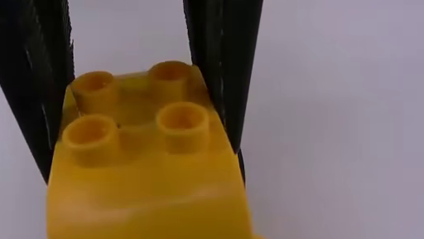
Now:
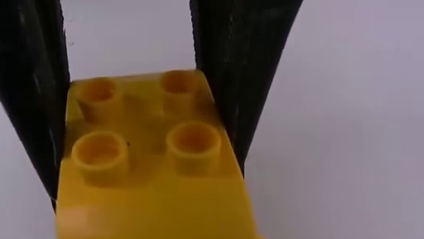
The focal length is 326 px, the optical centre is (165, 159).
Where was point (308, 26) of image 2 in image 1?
[285, 17]
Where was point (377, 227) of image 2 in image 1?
[344, 188]
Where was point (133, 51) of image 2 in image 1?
[121, 45]
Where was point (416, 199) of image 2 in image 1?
[380, 164]
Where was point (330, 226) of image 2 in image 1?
[302, 189]
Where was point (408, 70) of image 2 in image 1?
[376, 54]
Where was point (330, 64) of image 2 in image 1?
[304, 50]
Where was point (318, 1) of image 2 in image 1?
out of view
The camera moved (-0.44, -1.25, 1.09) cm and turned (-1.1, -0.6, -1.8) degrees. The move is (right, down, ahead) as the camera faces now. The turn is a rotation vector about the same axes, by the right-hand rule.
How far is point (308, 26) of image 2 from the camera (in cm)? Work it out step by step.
Same point in image 1: (285, 17)
Lens distortion: small
Without the rotation = (285, 17) rotated by (1.1, 0.6, 1.8) degrees = (294, 13)
Parallax in x = 294 - 308 = -14 px
Pixels from centre = 294 - 165 = 129 px
Depth = (focal length · move right - pixels from centre · move ahead) / parallax = (326 · (-0.44) - 129 · 1.09) / (-14) = (-143.44 - 140.61) / (-14) = -284.05 / (-14) = 20.3 cm
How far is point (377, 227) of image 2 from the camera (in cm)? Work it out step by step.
Same point in image 1: (344, 188)
Lens distortion: small
Without the rotation = (344, 188) rotated by (1.1, 0.6, 1.8) degrees = (347, 188)
Parallax in y = 188 - 227 = -39 px
Pixels from centre = 188 - 159 = 29 px
Depth = (focal length · move down - pixels from centre · move ahead) / parallax = (326 · (-1.25) - 29 · 1.09) / (-39) = (-407.5 - 31.61) / (-39) = -439.11 / (-39) = 11.3 cm
